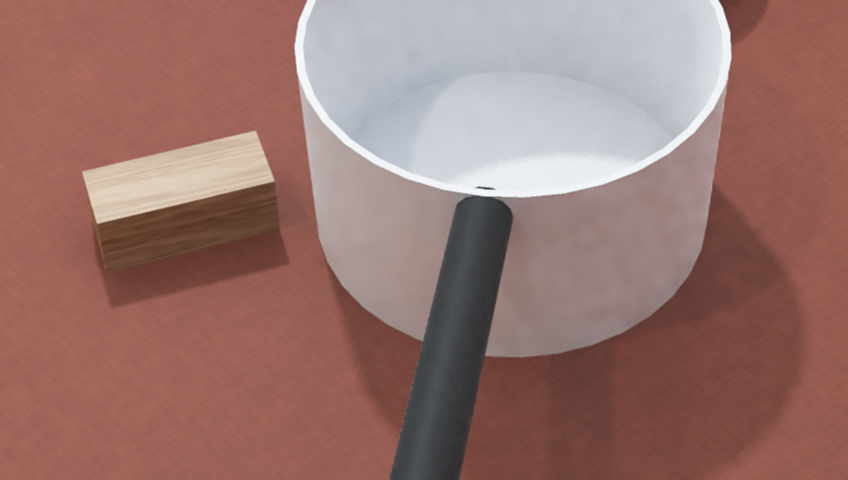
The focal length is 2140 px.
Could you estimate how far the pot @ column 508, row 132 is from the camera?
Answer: 92.9 centimetres
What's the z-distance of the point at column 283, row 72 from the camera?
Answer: 96.5 centimetres
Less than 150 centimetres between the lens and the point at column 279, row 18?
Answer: yes
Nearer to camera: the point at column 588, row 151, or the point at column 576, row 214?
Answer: the point at column 576, row 214
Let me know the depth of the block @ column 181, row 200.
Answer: 87.1 centimetres
